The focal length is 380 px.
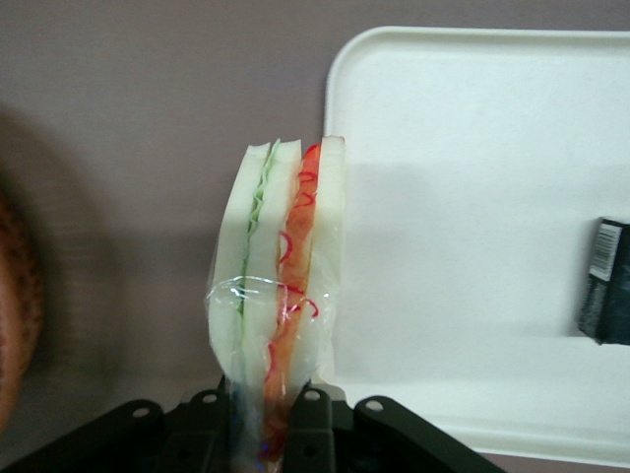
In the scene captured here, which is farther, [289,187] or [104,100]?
[104,100]

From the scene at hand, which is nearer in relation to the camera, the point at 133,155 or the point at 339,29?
the point at 339,29

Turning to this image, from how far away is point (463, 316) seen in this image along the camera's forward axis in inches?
10.02

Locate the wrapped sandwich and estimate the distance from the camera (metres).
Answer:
(281,281), 0.129 metres

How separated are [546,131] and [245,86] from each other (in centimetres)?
18.6

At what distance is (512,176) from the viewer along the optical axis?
23.5cm

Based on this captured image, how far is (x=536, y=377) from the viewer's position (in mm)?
258

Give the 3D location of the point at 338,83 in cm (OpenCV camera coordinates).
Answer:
(1.2, -9.6, 23.1)

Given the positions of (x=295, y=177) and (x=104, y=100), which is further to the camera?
(x=104, y=100)

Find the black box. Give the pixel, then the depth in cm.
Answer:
(605, 281), 22.2 cm

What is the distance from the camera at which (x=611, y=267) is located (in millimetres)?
218

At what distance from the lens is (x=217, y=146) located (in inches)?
9.80

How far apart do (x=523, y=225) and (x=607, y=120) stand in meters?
0.075

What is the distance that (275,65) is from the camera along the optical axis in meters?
0.236

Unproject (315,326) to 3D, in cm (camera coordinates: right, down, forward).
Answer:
(-0.1, 2.8, 12.5)

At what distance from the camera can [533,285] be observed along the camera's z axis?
246 millimetres

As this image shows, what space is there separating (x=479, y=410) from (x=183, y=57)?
308 millimetres

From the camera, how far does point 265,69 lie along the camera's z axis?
9.34 inches

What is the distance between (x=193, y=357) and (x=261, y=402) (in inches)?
7.03
